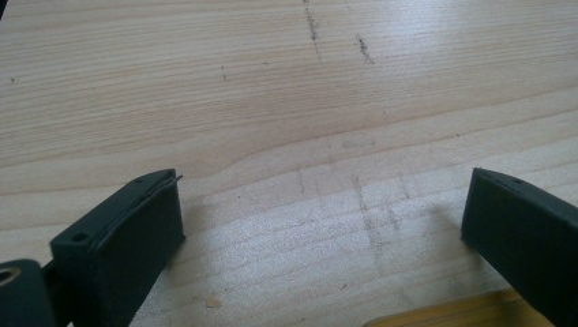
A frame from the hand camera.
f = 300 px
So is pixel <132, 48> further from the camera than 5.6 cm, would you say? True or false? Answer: True
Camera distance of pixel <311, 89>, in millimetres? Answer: 126 mm
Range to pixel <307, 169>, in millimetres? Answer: 110 mm
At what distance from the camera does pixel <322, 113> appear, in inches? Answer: 4.7 in
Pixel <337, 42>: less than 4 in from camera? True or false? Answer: False
